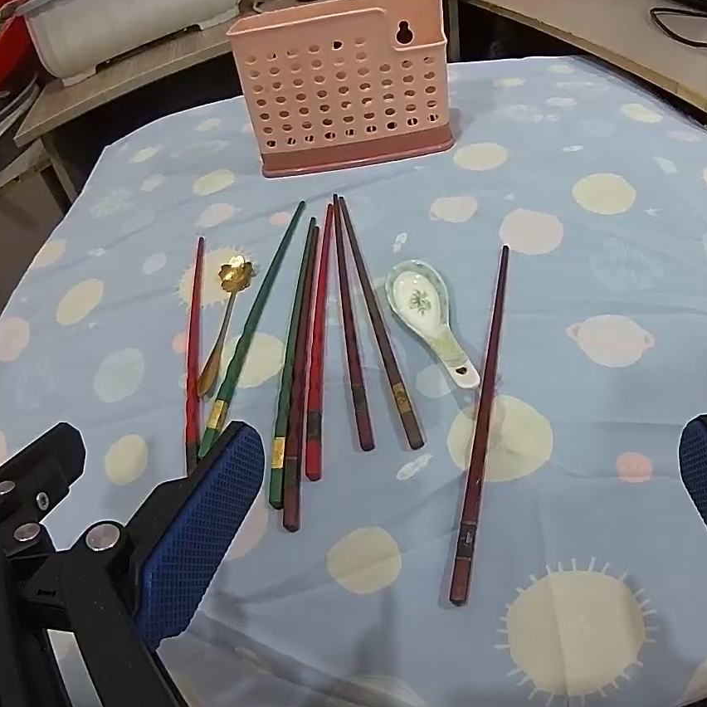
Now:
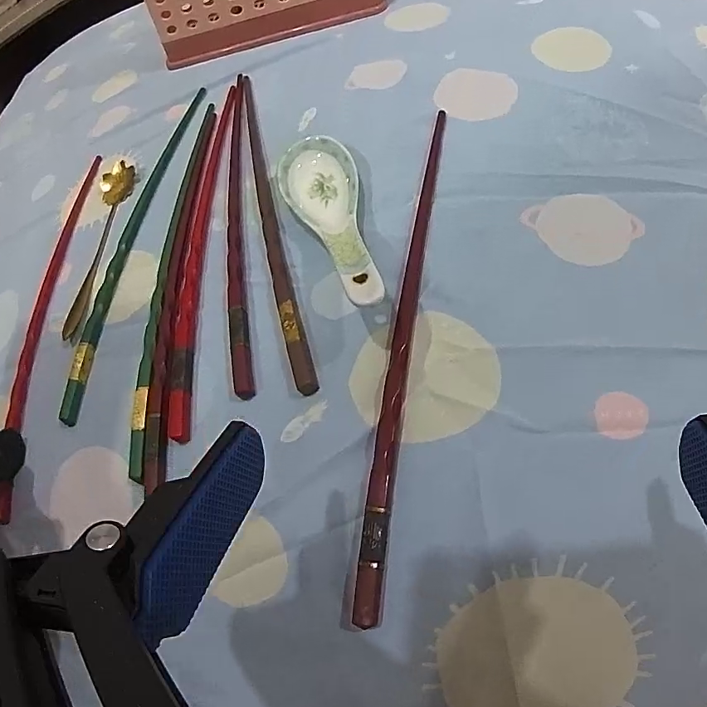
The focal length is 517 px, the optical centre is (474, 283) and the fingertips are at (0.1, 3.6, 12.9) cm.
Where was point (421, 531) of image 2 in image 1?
[498, 539]
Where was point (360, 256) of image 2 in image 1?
[459, 355]
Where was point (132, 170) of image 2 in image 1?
[249, 266]
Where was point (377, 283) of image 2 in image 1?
[474, 374]
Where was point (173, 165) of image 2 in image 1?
[285, 266]
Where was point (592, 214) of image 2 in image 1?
[617, 330]
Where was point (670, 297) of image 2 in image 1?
[670, 389]
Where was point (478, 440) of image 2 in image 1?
[538, 481]
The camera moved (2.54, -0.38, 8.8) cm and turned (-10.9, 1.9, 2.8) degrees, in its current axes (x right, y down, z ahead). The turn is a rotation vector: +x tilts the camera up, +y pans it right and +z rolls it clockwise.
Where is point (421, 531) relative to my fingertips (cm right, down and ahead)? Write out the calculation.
In image 1: (498, 539)
Lens distortion: too large to triangulate
Estimated depth ≈ 15.1 cm
Right of the camera ≈ -1.7 cm
Down from the camera ≈ 7.9 cm
From the fingertips = (right, down, depth) − fingertips = (-1.7, 7.9, 15.1) − (0.1, 3.6, 12.9) = (-1.8, 4.3, 2.2) cm
Would closing now pinch that exact spot? no
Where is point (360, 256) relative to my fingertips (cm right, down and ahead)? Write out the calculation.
In image 1: (459, 355)
Lens distortion: small
Corrected for the turn = (459, 355) rotated by (10.9, -1.9, -2.8) degrees = (443, 257)
Parallax in x = 443 − 360 = 83 px
Pixels from centre = 443 − 474 = -31 px
Depth = (focal length × move right − pixels from centre × move ahead) ÷ parallax = (517 × 2.54 − (-31) × 8.8) ÷ 83 = (1313.18 − (-272.8)) ÷ 83 = 1585.98 ÷ 83 = 19.1 cm
Right of the camera = (x − centre x) × depth ÷ focal length = (360 − 474) × 19.1 ÷ 517 = -4.2 cm
Down from the camera = (y − centre y) × depth ÷ focal length = (256 − 283) × 19.1 ÷ 517 = -1.0 cm
From the fingertips = (right, down, depth) − fingertips = (-4.2, -1.0, 19.1) − (0.1, 3.6, 12.9) = (-4.3, -4.6, 6.2) cm
Would closing now pinch that exact spot? no
